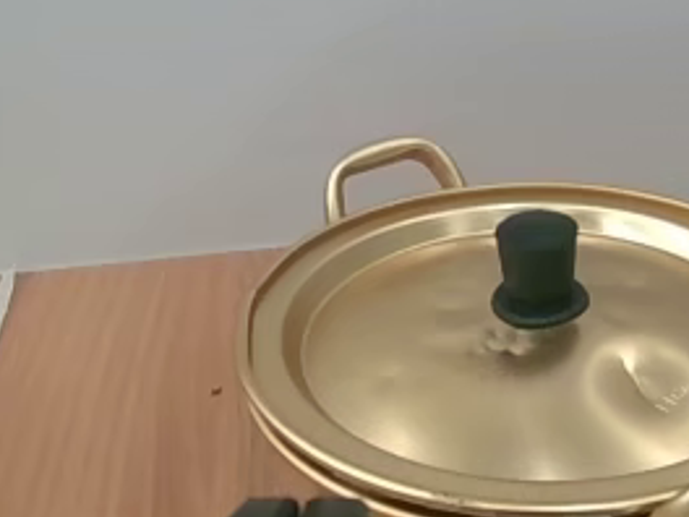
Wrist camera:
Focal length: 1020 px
Question: To pick up the small black knob at column 538, row 267, how wide is it across? Reply in plain English.
Answer: About 2.1 centimetres across.

Question: Longest side of the small black knob at column 538, row 267 — how long? Reply in plain English.
Answer: I'd say 3.2 centimetres.

Question: How far off is the small black knob at column 538, row 267 from whoever took this picture? Reply in plain English.
Answer: The depth is 27.3 centimetres.

